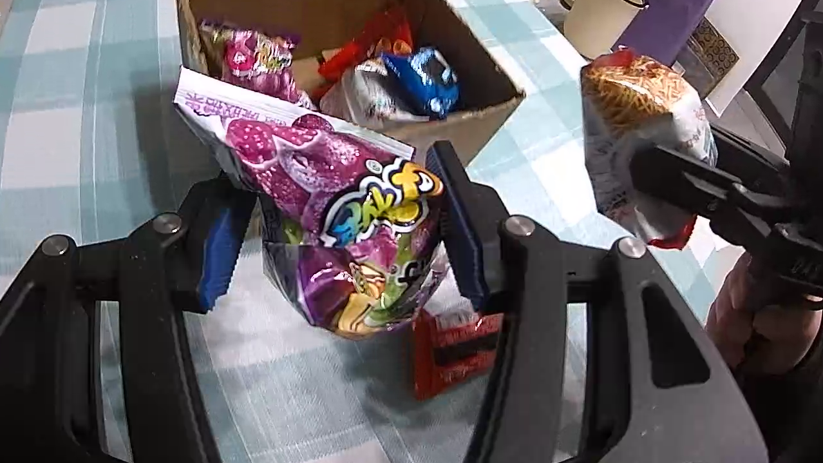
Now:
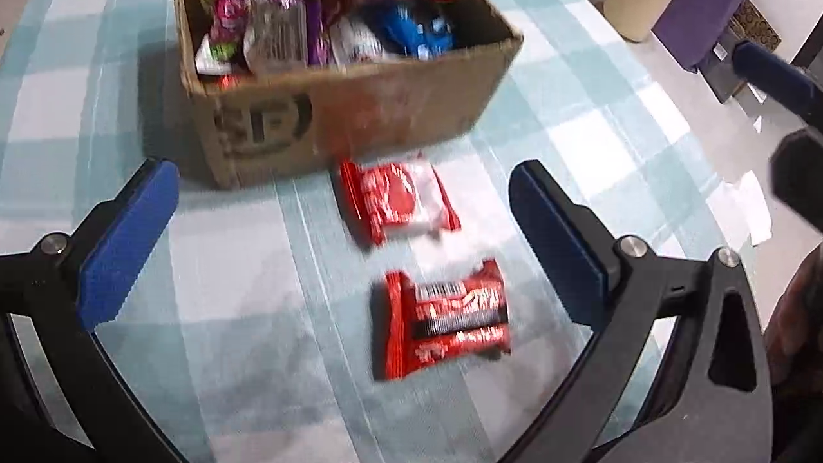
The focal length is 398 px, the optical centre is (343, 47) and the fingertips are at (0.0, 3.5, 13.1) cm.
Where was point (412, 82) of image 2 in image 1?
[425, 139]
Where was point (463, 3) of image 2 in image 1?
[464, 53]
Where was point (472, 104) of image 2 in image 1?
[472, 149]
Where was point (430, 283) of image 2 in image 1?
[446, 314]
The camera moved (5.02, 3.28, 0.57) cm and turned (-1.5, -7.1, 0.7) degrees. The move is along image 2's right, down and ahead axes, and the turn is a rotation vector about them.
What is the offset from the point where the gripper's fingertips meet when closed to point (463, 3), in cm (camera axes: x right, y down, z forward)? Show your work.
Match in image 1: (464, 53)
Lens distortion: small
With the camera's turn undone = (464, 53) rotated by (1.5, 7.1, -0.7) degrees = (520, 41)
Disparity in x = 520 − 463 = 57 px
Pixels from centre = 520 − 343 = 177 px
Depth = (focal length × move right − pixels from centre × move ahead) ÷ disparity = (398 × 5.02 − 177 × 0.57) ÷ 57 = (1997.96 − 100.89) ÷ 57 = 1897.07 ÷ 57 = 33.3 cm
Right of the camera ≈ 10.5 cm
Down from the camera ≈ -3.8 cm
Offset = (right, down, depth) − fingertips = (10.5, -3.8, 33.3) − (0.0, 3.5, 13.1) = (10.5, -7.3, 20.2) cm
Between the fingers? no
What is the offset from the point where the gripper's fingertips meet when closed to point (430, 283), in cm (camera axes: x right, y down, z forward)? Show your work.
Match in image 1: (446, 314)
Lens distortion: too large to triangulate
Estimated depth ≈ 23.3 cm
Right of the camera ≈ 6.0 cm
Down from the camera ≈ 16.1 cm
Offset = (right, down, depth) − fingertips = (6.0, 16.1, 23.3) − (0.0, 3.5, 13.1) = (6.0, 12.6, 10.2) cm
Between the fingers? no
